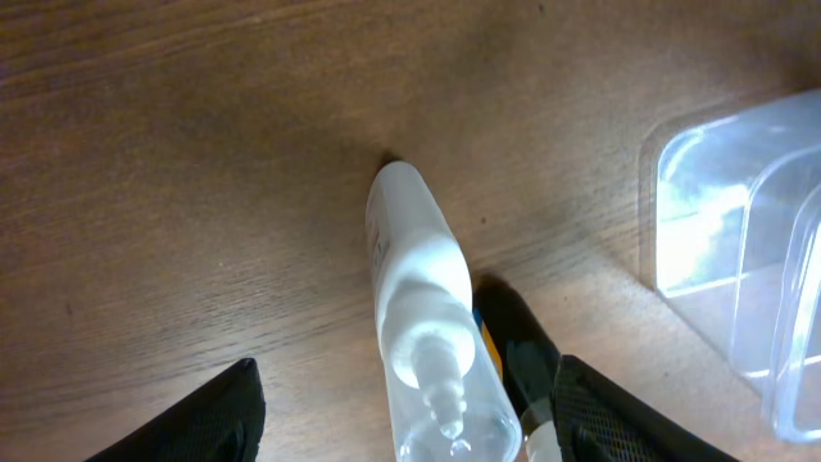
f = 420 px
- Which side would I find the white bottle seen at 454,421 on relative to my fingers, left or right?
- right
